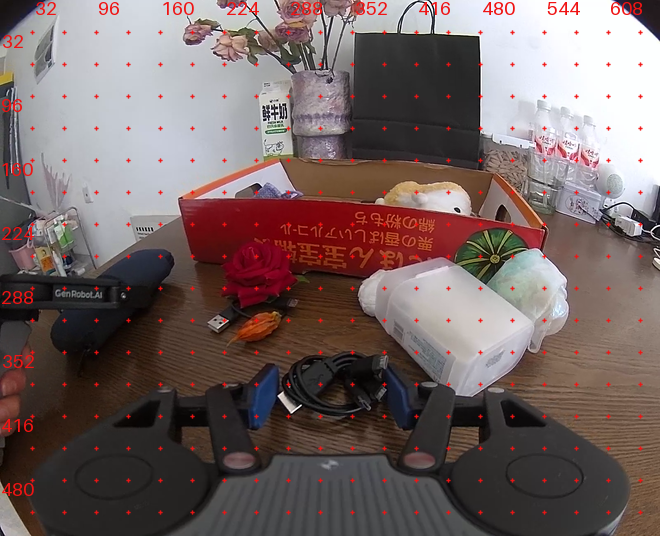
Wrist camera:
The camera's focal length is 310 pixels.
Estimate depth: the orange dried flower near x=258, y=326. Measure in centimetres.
About 20.2 cm.
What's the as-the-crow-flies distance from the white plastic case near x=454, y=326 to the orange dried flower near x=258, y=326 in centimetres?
About 12.4 cm.
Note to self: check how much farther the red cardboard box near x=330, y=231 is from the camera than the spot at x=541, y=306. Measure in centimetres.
About 8.5 cm.
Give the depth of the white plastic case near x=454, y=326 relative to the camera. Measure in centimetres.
About 15.1 cm.
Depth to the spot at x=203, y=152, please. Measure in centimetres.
About 82.4 cm.
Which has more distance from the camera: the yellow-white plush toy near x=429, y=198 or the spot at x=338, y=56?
The spot at x=338, y=56.
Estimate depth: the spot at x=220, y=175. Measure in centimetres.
About 84.9 cm.
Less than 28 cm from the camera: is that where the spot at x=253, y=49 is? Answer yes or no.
No.
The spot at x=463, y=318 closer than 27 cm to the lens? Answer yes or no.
Yes.
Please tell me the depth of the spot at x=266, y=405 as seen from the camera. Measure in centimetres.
About 10.6 cm.
